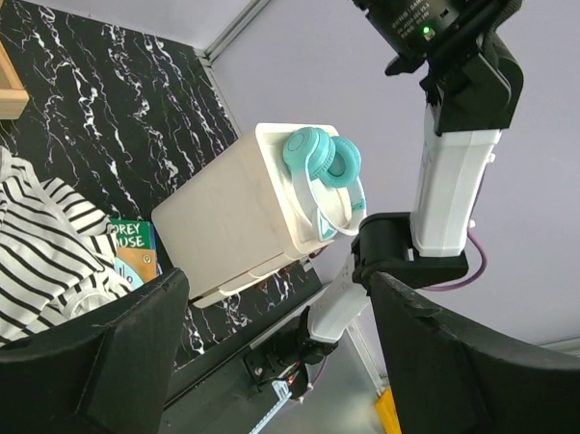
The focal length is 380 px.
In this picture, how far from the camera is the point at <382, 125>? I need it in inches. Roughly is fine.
35 in from the camera.

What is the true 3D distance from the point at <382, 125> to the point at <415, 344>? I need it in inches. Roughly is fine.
It's about 33 in.

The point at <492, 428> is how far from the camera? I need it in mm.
The depth is 63 mm.

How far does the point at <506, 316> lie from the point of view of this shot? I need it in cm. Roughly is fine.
The depth is 83 cm.

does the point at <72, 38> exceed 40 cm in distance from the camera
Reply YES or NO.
YES.

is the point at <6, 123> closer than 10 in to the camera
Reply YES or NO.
NO.

